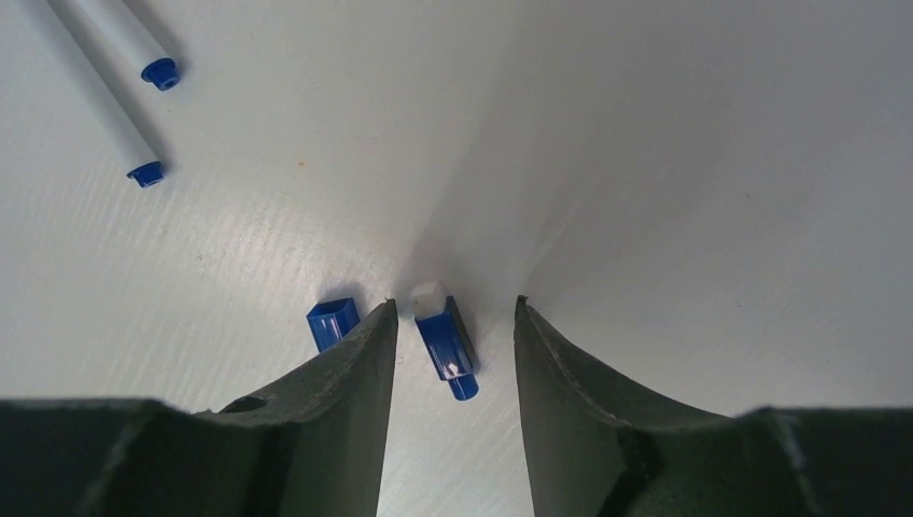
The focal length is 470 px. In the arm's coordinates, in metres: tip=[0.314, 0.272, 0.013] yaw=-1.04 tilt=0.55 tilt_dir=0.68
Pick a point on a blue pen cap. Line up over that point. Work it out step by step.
Blue pen cap: at (334, 318)
Where the gripper would land: (455, 311)
Error right in the picture ≈ -0.038 m
Error up in the picture ≈ -0.001 m
Picture right, in the arm's axes = (cos(yaw), sin(yaw)) = (cos(-1.04), sin(-1.04)) = (0.506, -0.862)
Picture up, in the arm's axes = (-sin(yaw), cos(yaw)) = (0.862, 0.506)
Move = error right · picture right + error up · picture up = -0.038 · (0.506, -0.862) + (-0.001) · (0.862, 0.506) = (-0.020, 0.032) m
Goal = tip + move = (0.314, 0.272) + (-0.020, 0.032) = (0.294, 0.304) m
Length of the move = √((-0.020)² + 0.032²) = 0.038 m
Lined up to begin with (within 0.02 m)? 0.038 ≥ 0.02, so no
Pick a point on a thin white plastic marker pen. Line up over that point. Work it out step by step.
Thin white plastic marker pen: at (131, 40)
Where the gripper would land: (455, 311)
Error right in the picture ≈ -0.092 m
Error up in the picture ≈ 0.080 m
Picture right, in the arm's axes = (cos(yaw), sin(yaw)) = (cos(-1.04), sin(-1.04)) = (0.506, -0.862)
Picture up, in the arm's axes = (-sin(yaw), cos(yaw)) = (0.862, 0.506)
Move = error right · picture right + error up · picture up = -0.092 · (0.506, -0.862) + 0.080 · (0.862, 0.506) = (0.022, 0.120) m
Goal = tip + move = (0.314, 0.272) + (0.022, 0.120) = (0.336, 0.392) m
Length of the move = √(0.022² + 0.120²) = 0.122 m
Lined up to begin with (within 0.02 m)? 0.122 ≥ 0.02, so no
